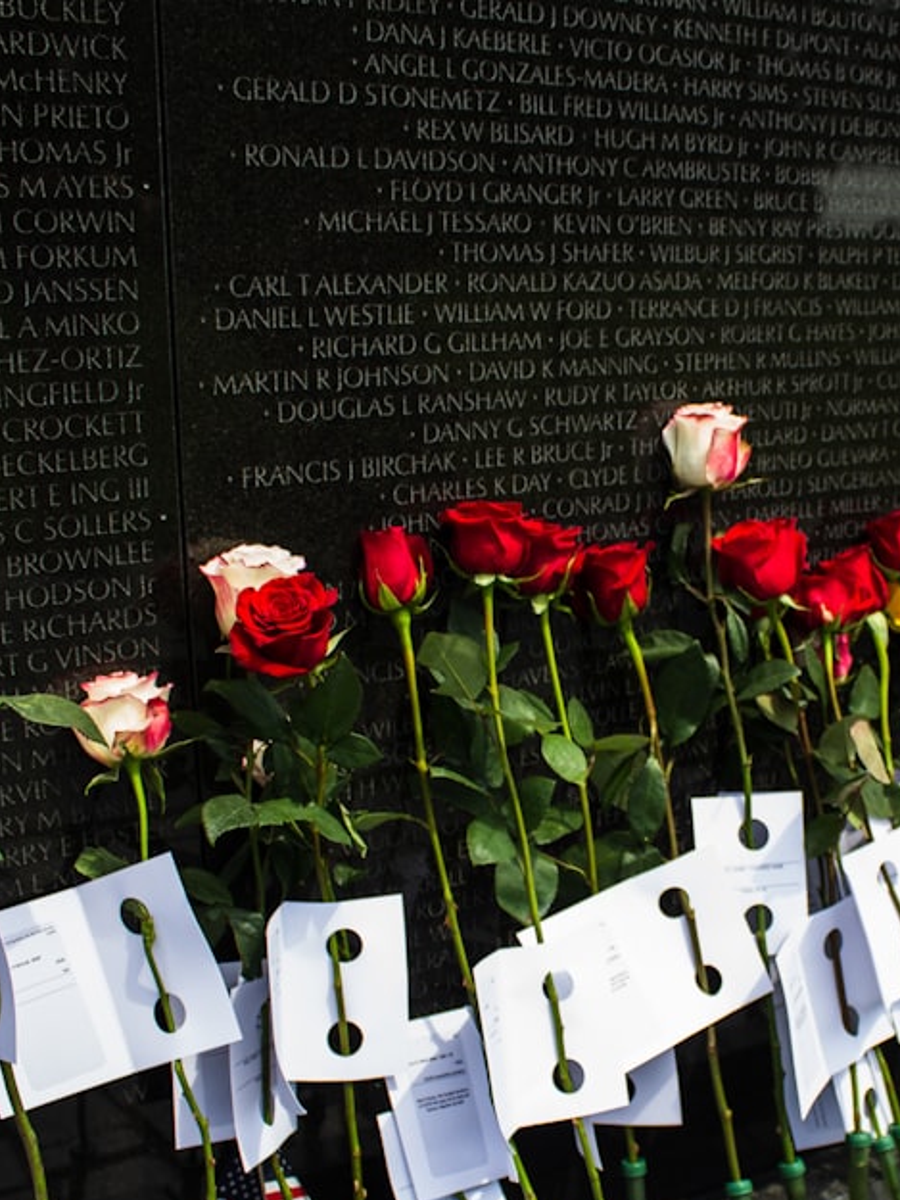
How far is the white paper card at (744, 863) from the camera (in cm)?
278.7
